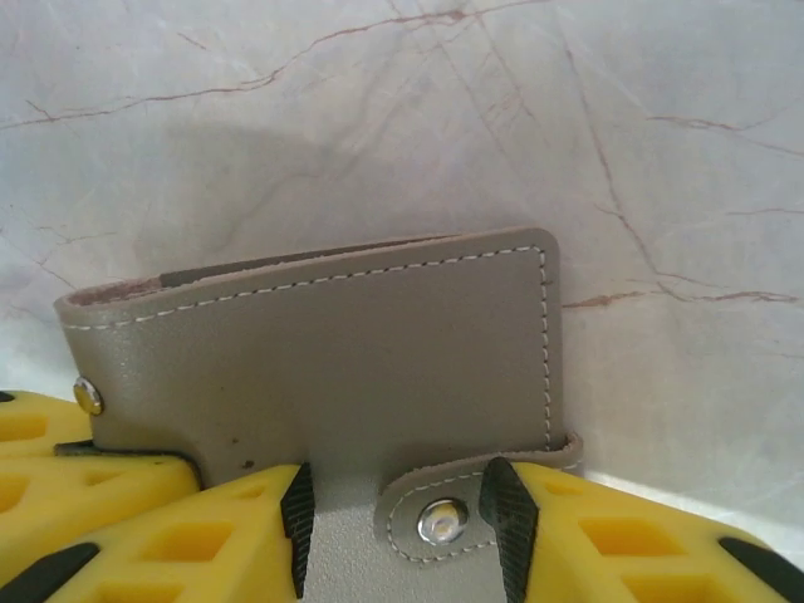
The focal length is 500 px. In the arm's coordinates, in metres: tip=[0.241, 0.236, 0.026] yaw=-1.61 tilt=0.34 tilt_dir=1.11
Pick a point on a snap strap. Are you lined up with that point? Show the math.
Snap strap: at (441, 519)
Where the gripper would land: (403, 489)
Gap right in the picture ≈ 0.007 m
Gap up in the picture ≈ -0.005 m
Picture right, in the arm's axes = (cos(yaw), sin(yaw)) = (cos(-1.61), sin(-1.61)) = (-0.039, -0.999)
Picture up, in the arm's axes = (-sin(yaw), cos(yaw)) = (0.999, -0.039)
Move = gap right · picture right + gap up · picture up = 0.007 · (-0.039, -0.999) + (-0.005) · (0.999, -0.039) = (-0.005, -0.007) m
New position = tip + move = (0.241, 0.236) + (-0.005, -0.007) = (0.236, 0.229) m
Distance to move = √((-0.005)² + (-0.007)²) = 0.009 m
Lined up (within 0.02 m)? 0.009 < 0.02, so yes
